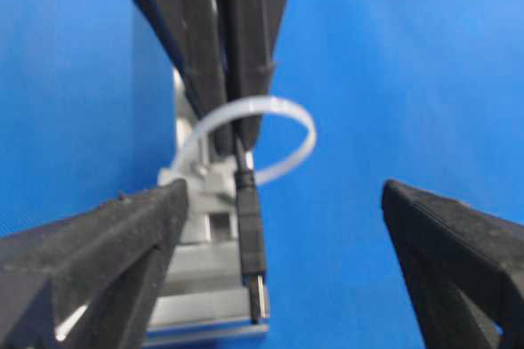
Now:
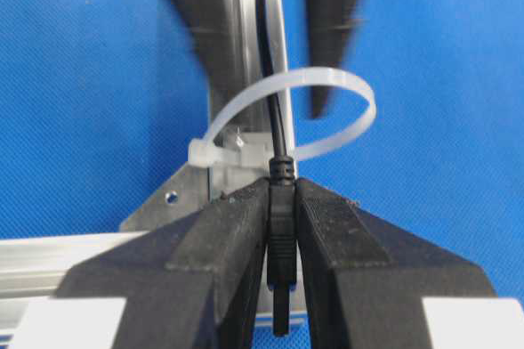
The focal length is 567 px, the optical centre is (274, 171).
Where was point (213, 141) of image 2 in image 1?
[179, 169]
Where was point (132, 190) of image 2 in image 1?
hidden
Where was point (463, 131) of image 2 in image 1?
[405, 164]
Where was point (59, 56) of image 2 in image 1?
[47, 109]
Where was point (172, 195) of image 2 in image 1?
hidden
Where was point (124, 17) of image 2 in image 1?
[106, 75]
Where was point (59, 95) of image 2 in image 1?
[46, 142]
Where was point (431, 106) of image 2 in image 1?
[377, 143]
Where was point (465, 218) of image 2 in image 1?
hidden
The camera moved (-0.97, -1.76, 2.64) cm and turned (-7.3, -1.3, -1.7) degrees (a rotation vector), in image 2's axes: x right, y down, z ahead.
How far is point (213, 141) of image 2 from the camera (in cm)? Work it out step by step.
Same point in image 1: (179, 169)
Lens distortion: small
Without the rotation = (179, 169) rotated by (7.3, 1.3, 1.7) degrees = (193, 94)
Parallax in y = 94 - 141 = -47 px
Pixels from centre = 94 - 171 = -77 px
Depth = (focal length * move down - pixels from centre * move ahead) / parallax = (567 * (-1.76) - (-77) * 2.64) / (-47) = (-997.92 - (-203.28)) / (-47) = -794.64 / (-47) = 16.9 cm
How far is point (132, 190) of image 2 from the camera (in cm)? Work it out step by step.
Same point in image 1: hidden, so can't triangulate
Depth: about 20.9 cm
